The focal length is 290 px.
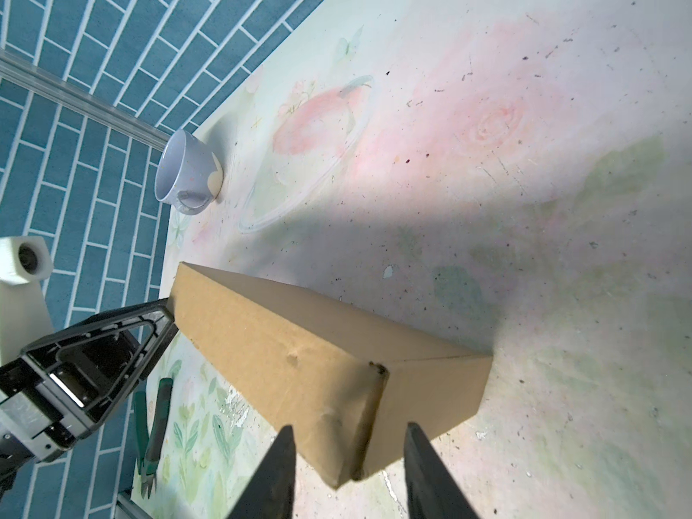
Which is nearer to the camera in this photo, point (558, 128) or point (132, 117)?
point (558, 128)

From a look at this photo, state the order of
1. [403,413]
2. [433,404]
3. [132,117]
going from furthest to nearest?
[132,117] > [433,404] > [403,413]

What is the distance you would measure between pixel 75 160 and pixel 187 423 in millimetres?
566

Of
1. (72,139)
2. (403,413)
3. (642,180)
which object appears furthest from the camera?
(72,139)

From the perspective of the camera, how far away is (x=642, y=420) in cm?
15.4

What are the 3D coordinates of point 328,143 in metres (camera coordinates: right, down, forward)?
(-0.020, -0.134, 0.371)

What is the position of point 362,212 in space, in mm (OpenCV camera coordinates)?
(18, -45, 310)

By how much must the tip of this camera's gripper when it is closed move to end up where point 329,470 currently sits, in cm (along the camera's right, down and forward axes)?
(-0.4, 1.4, 0.7)

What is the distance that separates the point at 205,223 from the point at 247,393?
0.48 meters

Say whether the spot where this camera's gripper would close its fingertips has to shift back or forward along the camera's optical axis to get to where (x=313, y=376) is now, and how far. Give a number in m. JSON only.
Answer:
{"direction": "forward", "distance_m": 0.023}

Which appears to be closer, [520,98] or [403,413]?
[403,413]

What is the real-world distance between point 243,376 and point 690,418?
0.23 m

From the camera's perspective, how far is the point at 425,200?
0.874 feet

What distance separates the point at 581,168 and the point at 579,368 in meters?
0.12

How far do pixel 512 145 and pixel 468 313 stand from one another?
125 mm

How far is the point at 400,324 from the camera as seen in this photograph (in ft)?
0.80

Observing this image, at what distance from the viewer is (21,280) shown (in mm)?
207

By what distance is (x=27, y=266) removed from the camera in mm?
216

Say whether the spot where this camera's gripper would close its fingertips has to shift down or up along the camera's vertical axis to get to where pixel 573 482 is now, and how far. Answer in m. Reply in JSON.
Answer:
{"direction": "down", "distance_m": 0.067}

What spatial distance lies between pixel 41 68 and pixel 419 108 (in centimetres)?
75.5

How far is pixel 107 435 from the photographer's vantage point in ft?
1.85

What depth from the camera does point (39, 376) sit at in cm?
19.1

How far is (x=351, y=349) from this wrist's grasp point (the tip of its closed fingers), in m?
0.03

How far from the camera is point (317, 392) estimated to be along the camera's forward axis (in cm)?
11.2

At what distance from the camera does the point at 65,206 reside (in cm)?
59.4

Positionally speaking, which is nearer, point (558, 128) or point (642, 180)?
point (642, 180)

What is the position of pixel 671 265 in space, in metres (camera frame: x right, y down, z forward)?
(0.179, 0.003, 0.161)
